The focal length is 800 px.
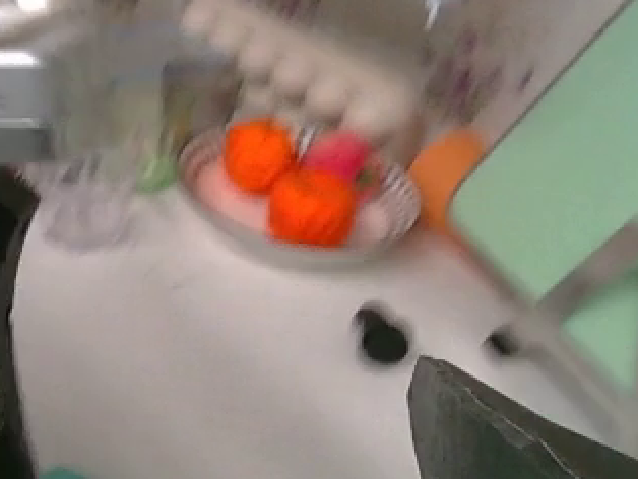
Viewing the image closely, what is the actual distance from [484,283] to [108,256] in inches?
11.82

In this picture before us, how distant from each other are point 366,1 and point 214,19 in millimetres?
160

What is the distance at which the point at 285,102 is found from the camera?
78.9 centimetres

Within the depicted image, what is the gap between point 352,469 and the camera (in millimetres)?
465

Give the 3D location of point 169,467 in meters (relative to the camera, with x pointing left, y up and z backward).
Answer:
(0.083, -0.128, -0.433)

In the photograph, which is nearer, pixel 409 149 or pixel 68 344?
pixel 68 344

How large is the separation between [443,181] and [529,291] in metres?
0.14

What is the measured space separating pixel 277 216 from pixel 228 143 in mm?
100

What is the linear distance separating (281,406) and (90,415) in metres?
0.12

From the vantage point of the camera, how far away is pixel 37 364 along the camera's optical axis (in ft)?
1.56

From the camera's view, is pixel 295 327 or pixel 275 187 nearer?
pixel 295 327

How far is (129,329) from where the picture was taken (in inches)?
20.54

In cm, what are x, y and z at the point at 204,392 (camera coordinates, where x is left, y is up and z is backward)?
(7.1, -9.6, -49.0)

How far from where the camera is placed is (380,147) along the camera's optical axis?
73.4 cm

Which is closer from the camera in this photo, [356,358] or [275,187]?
[356,358]

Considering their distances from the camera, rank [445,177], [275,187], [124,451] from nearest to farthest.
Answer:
1. [124,451]
2. [275,187]
3. [445,177]

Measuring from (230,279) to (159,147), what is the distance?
5.81 inches

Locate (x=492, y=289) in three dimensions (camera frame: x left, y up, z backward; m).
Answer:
(-0.137, -0.041, -0.661)

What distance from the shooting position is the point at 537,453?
100 mm

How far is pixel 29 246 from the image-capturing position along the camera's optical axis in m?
0.58

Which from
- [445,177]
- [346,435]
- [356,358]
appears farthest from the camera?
[445,177]

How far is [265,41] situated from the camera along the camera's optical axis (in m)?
0.80

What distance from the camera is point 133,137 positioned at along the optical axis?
0.63 meters
